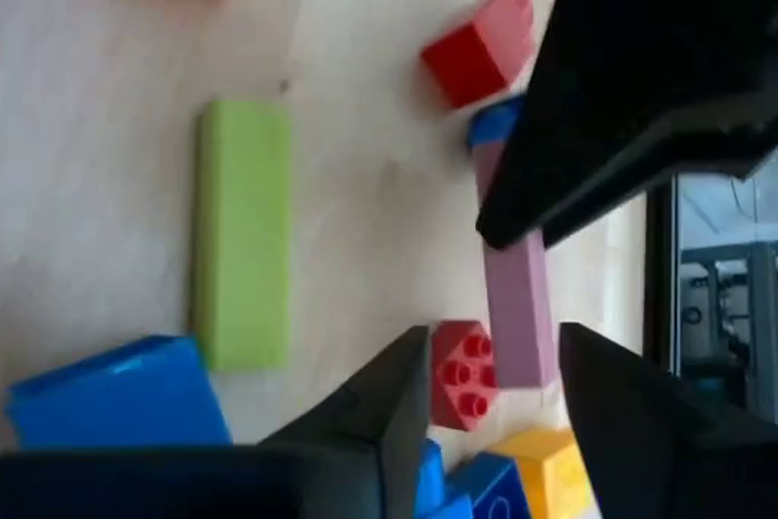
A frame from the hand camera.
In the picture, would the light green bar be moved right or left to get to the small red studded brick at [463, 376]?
right
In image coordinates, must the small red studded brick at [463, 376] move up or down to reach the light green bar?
up
